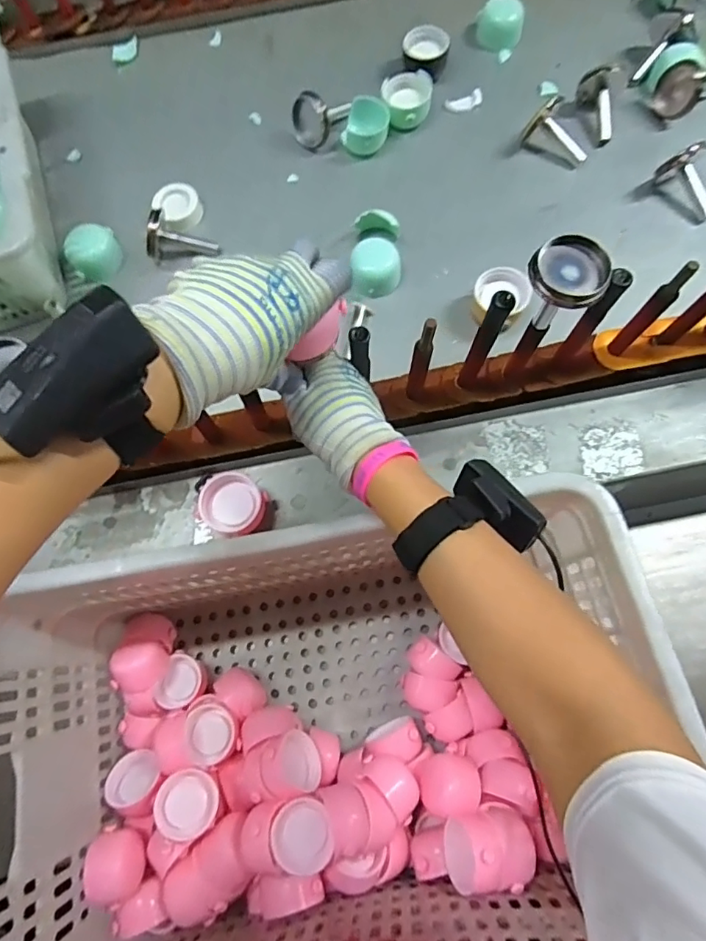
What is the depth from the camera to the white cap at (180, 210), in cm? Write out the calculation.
Edge pixels: (150, 207), (203, 207)
Physical size parallel to the image plane ≈ 6.4 cm
Size in the image = 203 - 150 = 53 px
Focal length ≈ 530 px
Depth = focal length · physical size / size in the image = 530 · 6.4 / 53 = 64.0 cm
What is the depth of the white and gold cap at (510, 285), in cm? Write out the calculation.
Edge pixels: (503, 266), (503, 330)
Physical size parallel to the image plane ≈ 6.8 cm
Size in the image = 330 - 266 = 64 px
Depth = focal length · physical size / size in the image = 530 · 6.8 / 64 = 56.3 cm
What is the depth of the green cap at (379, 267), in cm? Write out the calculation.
Edge pixels: (375, 235), (375, 298)
Physical size parallel to the image plane ≈ 7.1 cm
Size in the image = 298 - 235 = 63 px
Depth = focal length · physical size / size in the image = 530 · 7.1 / 63 = 59.7 cm
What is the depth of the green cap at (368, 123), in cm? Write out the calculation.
Edge pixels: (365, 95), (365, 157)
Physical size parallel to the image plane ≈ 7.7 cm
Size in the image = 157 - 95 = 62 px
Depth = focal length · physical size / size in the image = 530 · 7.7 / 62 = 65.8 cm
